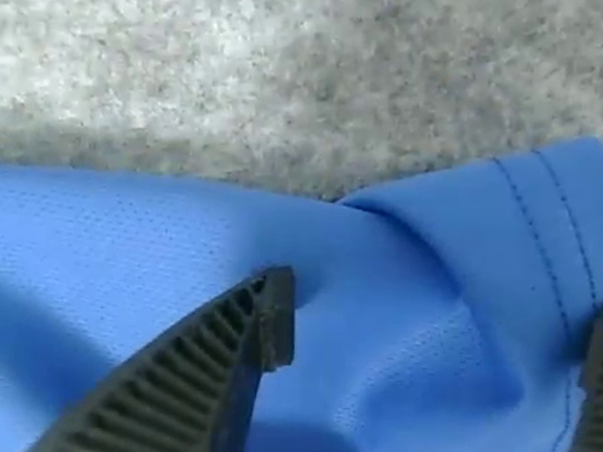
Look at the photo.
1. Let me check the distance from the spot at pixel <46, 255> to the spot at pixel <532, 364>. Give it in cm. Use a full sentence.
The spot at pixel <46, 255> and the spot at pixel <532, 364> sit about 9.8 cm from each other.
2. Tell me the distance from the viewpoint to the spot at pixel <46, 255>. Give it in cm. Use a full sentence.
The spot at pixel <46, 255> has a depth from the camera of 13.1 cm.
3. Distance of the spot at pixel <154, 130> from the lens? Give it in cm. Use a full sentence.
The z-distance from the camera to the spot at pixel <154, 130> is 13.7 cm.
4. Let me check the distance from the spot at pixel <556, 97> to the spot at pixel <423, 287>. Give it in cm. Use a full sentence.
The spot at pixel <556, 97> and the spot at pixel <423, 287> are 4.8 cm apart.
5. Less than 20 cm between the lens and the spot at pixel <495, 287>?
Yes.
